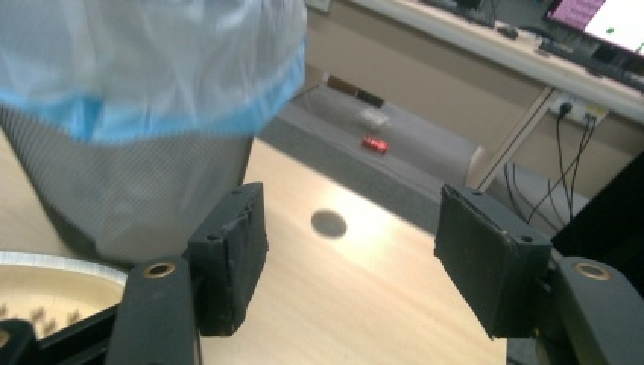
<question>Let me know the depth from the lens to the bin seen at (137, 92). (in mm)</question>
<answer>182 mm</answer>
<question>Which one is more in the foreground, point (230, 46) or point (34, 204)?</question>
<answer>point (230, 46)</answer>
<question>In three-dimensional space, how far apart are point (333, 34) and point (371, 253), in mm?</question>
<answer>1324 mm</answer>
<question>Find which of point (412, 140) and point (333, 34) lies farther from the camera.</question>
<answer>point (412, 140)</answer>
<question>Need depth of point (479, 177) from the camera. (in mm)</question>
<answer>1581 mm</answer>
